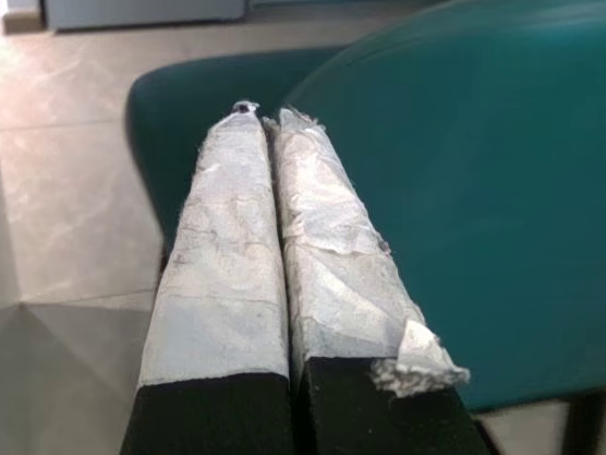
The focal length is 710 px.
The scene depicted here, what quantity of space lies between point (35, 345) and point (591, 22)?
1.117 metres

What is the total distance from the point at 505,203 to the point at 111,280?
3.657 ft

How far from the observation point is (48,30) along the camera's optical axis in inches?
83.20

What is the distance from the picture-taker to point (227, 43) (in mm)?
2154

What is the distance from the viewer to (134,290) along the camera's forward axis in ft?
4.296

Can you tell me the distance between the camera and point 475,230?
12.51 inches

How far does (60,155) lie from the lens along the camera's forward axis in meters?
1.616

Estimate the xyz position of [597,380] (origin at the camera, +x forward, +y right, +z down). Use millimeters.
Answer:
(497, 188, 98)

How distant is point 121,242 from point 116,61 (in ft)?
2.683

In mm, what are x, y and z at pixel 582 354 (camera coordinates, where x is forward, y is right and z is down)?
(451, 162, 74)

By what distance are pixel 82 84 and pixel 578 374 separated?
168.6 cm

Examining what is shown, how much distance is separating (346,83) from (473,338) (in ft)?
0.581

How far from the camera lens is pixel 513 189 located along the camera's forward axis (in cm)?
30.0

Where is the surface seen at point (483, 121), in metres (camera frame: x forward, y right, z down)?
(0.267, 0.064, -0.039)

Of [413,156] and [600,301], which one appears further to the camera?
[600,301]

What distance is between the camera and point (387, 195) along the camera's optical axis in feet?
0.994

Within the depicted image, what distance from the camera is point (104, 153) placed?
1.646 m

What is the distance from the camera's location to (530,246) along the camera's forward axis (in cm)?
33.6

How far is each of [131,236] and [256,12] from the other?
1.235 metres
